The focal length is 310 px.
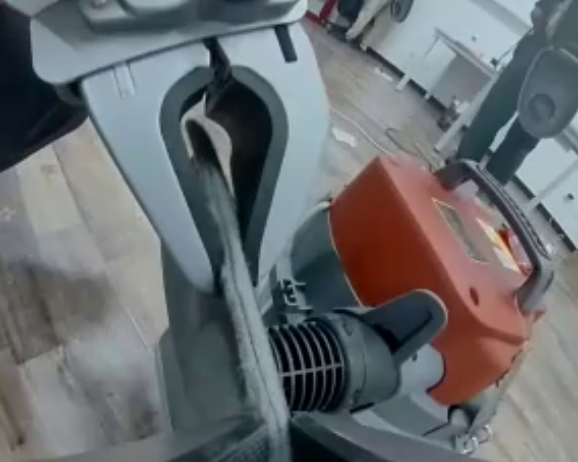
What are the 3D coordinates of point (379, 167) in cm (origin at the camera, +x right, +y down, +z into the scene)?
(6.9, -4.9, 23.3)

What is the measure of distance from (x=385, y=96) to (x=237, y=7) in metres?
2.78

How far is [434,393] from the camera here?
204 millimetres

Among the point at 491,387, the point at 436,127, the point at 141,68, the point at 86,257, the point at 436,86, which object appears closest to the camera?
the point at 141,68

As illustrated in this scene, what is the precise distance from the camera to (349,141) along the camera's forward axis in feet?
4.74

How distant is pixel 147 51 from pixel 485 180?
0.869 feet

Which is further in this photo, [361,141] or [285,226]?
[361,141]

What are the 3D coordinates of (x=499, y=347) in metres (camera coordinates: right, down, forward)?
(0.149, 0.078, 0.182)

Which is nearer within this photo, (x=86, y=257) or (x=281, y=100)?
(x=281, y=100)

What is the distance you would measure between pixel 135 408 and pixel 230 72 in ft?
1.59

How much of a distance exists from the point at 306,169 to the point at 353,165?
1209 mm

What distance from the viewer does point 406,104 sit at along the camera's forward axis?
106.21 inches

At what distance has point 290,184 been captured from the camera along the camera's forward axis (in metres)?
0.14

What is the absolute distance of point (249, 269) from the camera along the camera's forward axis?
0.435 ft

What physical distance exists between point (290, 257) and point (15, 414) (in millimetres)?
455

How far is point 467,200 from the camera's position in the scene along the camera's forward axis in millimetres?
312

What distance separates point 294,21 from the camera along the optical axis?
120mm

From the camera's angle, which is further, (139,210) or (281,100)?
(139,210)

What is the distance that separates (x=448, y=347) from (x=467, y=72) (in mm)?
3832

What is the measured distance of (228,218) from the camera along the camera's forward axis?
13.9 cm

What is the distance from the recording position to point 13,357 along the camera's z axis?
0.35m

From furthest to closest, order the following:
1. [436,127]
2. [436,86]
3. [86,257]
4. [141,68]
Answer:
[436,86]
[436,127]
[86,257]
[141,68]

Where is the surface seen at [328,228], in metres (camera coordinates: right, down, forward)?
(0.033, -0.002, 0.254)
